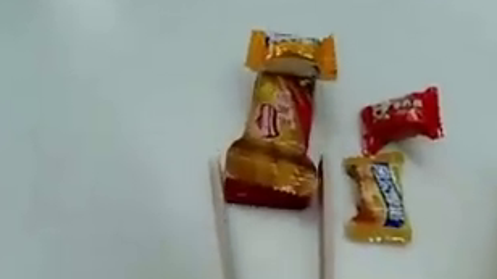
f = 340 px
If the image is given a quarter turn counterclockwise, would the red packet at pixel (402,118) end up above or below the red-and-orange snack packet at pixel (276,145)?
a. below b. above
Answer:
b.
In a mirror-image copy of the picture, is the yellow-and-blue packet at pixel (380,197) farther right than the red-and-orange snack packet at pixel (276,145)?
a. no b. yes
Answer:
a.
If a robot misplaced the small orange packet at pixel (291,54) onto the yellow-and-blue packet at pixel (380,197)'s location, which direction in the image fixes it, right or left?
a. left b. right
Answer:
a.
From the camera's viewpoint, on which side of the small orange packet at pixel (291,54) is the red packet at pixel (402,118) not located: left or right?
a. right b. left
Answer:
b.
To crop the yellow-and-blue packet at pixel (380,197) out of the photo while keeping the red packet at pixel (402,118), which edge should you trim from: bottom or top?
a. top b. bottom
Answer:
b.
